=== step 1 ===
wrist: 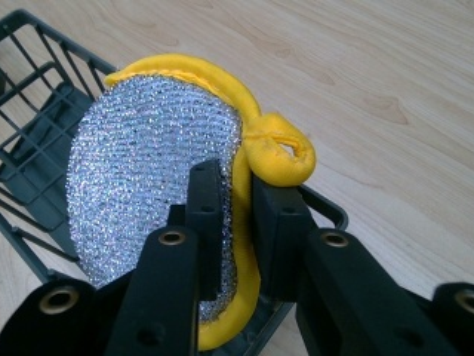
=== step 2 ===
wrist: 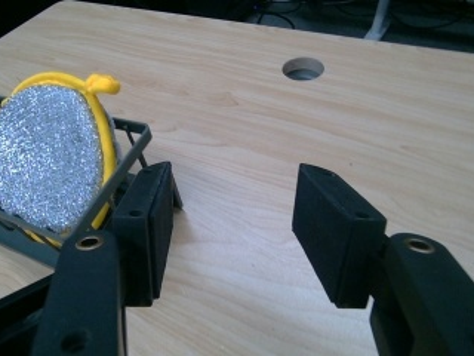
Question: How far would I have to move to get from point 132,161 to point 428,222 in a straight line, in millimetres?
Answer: 229

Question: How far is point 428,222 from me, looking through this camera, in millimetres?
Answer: 264

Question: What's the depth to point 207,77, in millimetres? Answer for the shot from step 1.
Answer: 110

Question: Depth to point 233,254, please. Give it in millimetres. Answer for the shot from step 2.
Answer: 260

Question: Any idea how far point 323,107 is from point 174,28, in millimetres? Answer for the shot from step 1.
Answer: 178

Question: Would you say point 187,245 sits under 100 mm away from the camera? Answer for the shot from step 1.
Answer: yes

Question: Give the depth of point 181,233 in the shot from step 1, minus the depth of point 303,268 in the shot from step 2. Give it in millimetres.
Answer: -176

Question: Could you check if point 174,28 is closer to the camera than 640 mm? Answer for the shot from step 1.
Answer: yes

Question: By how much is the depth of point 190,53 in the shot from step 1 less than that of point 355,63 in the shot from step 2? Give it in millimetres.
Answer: 88

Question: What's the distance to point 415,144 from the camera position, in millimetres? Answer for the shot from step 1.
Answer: 254

